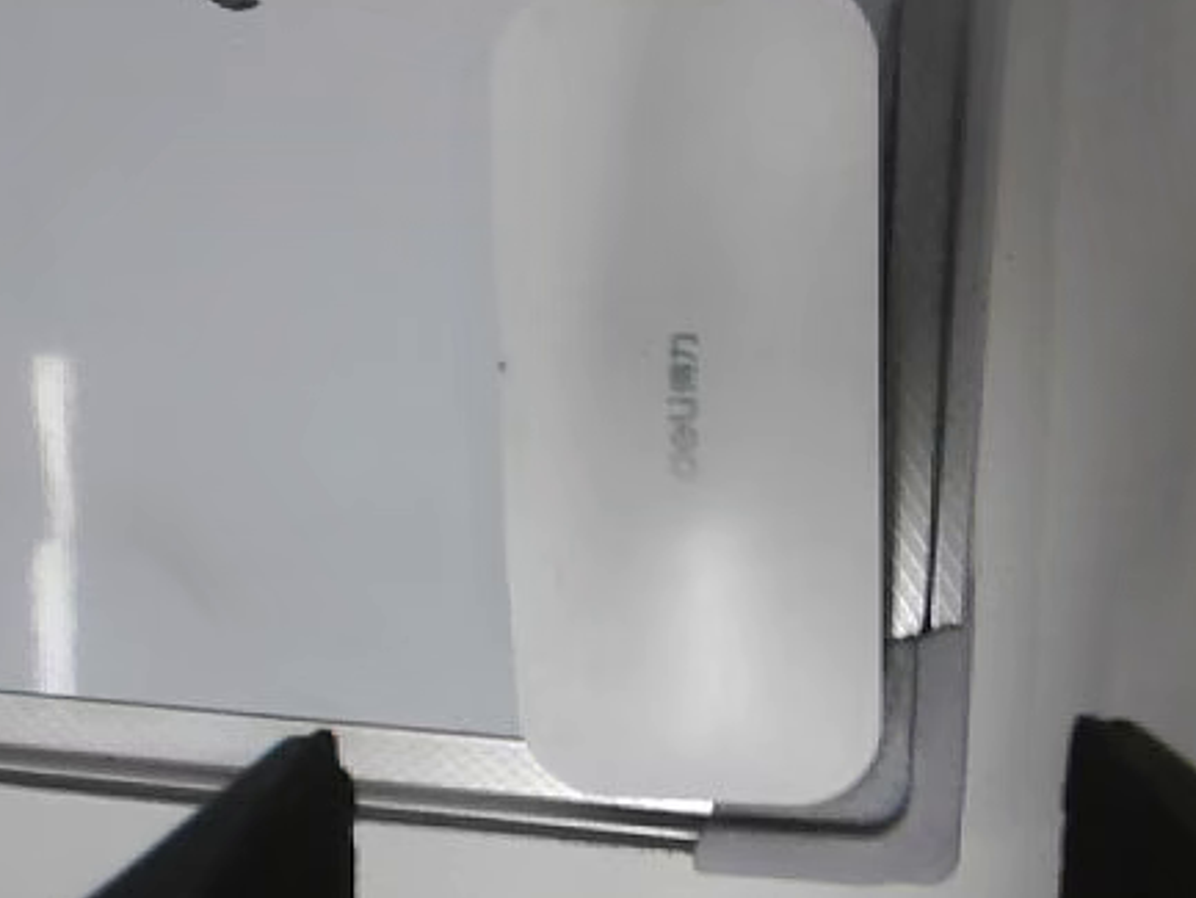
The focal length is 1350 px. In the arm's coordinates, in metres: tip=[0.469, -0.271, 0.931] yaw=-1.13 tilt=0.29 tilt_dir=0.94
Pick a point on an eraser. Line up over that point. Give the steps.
Eraser: pixel (694, 377)
Where the gripper would land: (790, 547)
Offset right in the image ≈ -0.019 m
Offset up in the image ≈ 0.031 m
Image right, in the arm's axes = (cos(yaw), sin(yaw)) = (cos(-1.13), sin(-1.13)) = (0.427, -0.904)
Image up, in the arm's axes = (-sin(yaw), cos(yaw)) = (0.904, 0.427)
Move = offset right * image right + offset up * image up = -0.019 * (0.427, -0.904) + 0.031 * (0.904, 0.427) = (0.020, 0.030) m
New position = tip + move = (0.469, -0.271) + (0.020, 0.030) = (0.489, -0.241) m
Length of the move = sqrt(0.020^2 + 0.030^2) = 0.036 m
Lined up before moving (within 0.02 m)? 0.036 >= 0.02, so no
